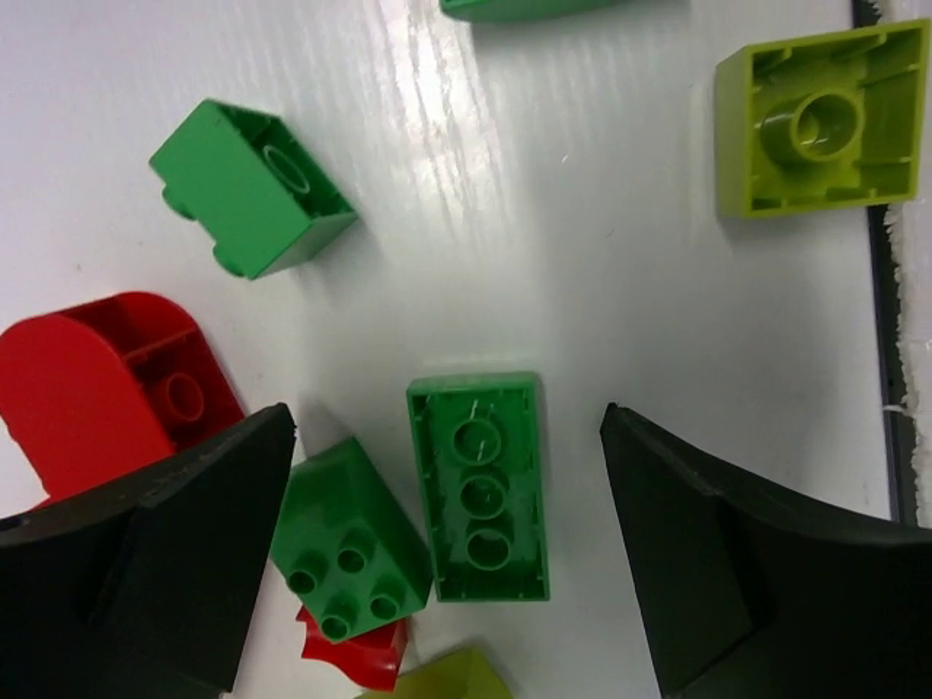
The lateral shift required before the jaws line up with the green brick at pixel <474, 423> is 0.3 in right.
